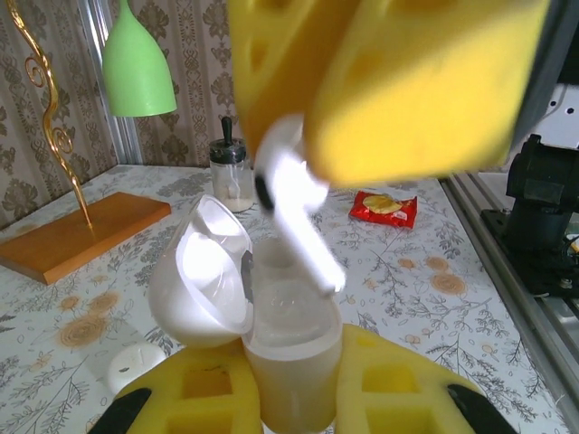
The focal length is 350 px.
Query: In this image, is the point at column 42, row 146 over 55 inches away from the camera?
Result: No
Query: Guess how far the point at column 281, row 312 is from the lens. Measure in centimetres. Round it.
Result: About 7 centimetres
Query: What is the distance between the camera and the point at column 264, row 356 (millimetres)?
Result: About 64 millimetres
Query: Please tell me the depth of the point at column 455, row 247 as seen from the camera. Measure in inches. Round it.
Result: About 19 inches
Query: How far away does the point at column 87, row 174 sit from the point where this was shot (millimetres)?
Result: About 739 millimetres
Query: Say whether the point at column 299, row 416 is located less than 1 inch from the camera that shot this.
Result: No
